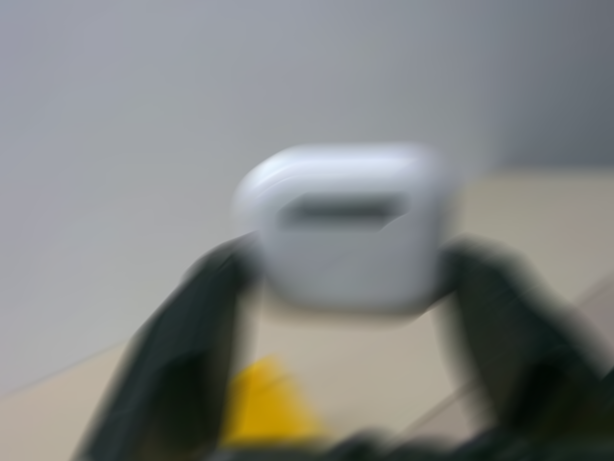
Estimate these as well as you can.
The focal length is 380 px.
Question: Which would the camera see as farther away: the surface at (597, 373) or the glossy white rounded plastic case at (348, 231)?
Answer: That's the glossy white rounded plastic case at (348, 231).

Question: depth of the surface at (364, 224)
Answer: Its depth is about 8.6 centimeters.

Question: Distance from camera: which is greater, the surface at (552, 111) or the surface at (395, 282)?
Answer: It would be the surface at (552, 111).

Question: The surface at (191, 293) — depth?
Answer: Maybe 7.1 centimeters.

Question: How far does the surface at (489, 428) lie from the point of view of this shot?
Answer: 7.0 centimeters.

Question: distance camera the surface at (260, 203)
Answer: 8.7 centimeters or so.

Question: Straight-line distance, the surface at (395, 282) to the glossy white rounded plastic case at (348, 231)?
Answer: Somewhere around 1.6 centimeters.

